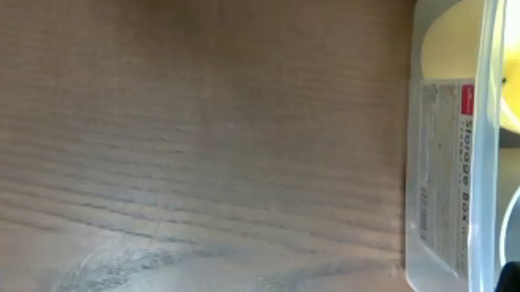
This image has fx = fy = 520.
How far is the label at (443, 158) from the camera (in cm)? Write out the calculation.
Physical size: about 7.9 cm
Opposite edges: (440, 258), (447, 80)
Size in the image = sqrt((447 - 440)^2 + (258 - 80)^2) = 178 px
Depth = focal length * physical size / size in the image = 520 * 7.9 / 178 = 23.1 cm
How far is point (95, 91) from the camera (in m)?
0.267
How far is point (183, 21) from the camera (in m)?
0.269
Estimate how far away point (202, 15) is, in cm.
27.0
